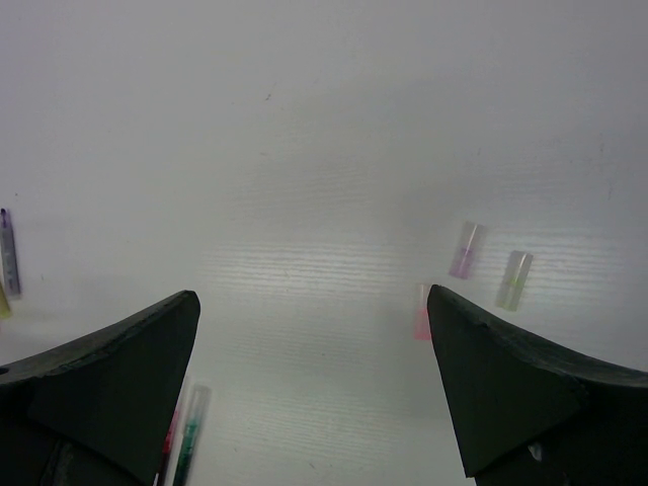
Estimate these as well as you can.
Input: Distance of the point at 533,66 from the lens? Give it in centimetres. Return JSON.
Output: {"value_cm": 27.2}
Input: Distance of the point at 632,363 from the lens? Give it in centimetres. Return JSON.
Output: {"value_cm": 23.6}
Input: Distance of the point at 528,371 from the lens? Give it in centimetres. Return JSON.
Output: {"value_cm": 7.7}
